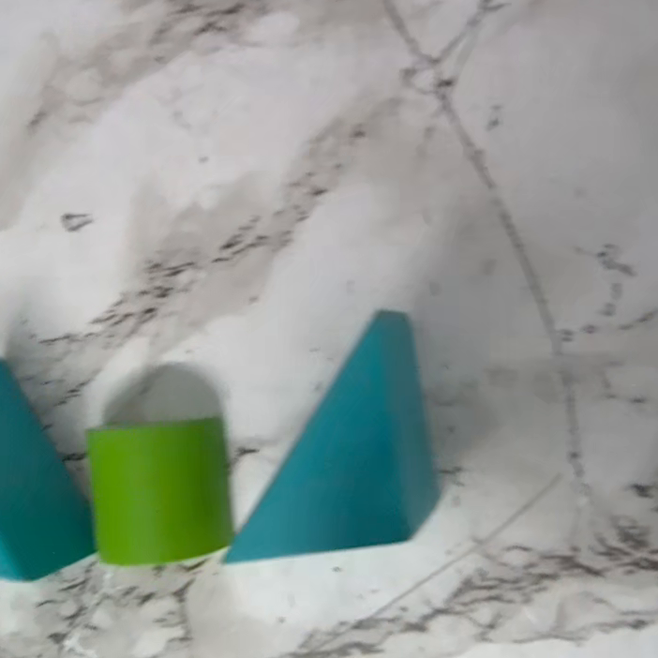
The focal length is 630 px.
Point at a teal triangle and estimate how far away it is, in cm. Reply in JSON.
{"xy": [352, 491], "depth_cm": 12.5}
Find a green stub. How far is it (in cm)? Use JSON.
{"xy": [158, 464], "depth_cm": 14.6}
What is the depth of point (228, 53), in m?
0.15
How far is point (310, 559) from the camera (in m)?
0.15
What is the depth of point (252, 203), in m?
0.15
